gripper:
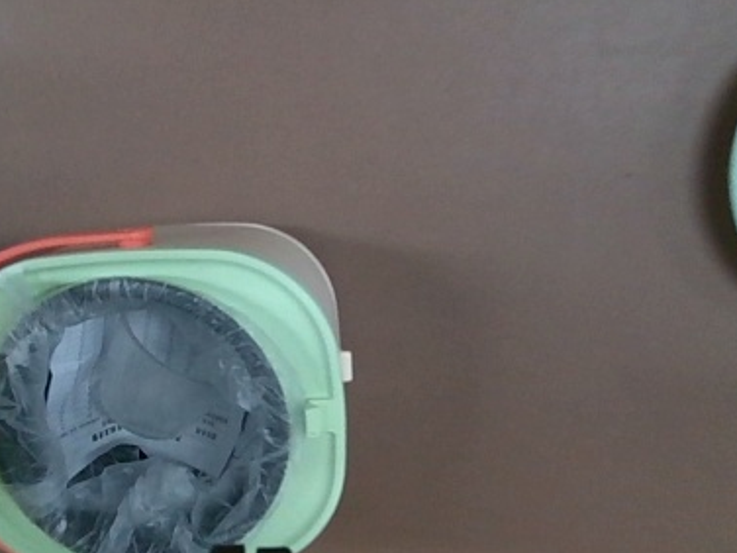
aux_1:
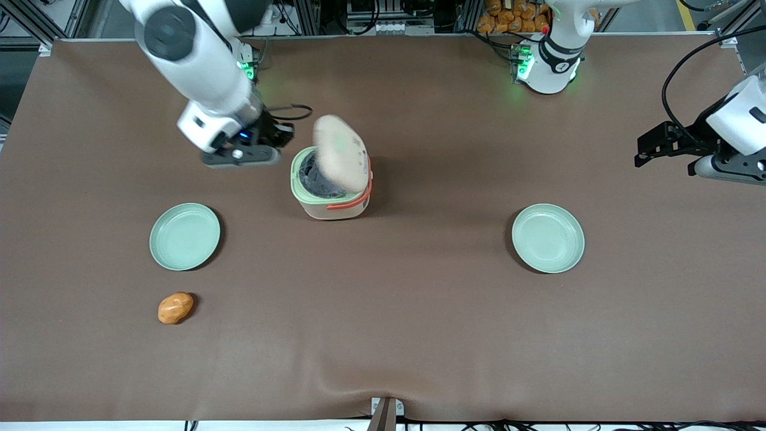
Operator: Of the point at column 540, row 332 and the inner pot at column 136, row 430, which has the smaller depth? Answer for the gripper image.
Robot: the inner pot at column 136, row 430
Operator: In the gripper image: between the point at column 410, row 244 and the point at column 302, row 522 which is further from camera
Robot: the point at column 410, row 244
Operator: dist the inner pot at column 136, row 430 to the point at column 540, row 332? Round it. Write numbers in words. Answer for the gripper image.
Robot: twenty-eight centimetres
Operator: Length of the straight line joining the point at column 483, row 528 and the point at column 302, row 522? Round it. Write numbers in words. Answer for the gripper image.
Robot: twenty-three centimetres
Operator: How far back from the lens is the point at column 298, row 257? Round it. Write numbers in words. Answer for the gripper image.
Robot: forty-two centimetres
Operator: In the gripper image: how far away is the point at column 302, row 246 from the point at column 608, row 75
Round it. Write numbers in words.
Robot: twenty-one centimetres
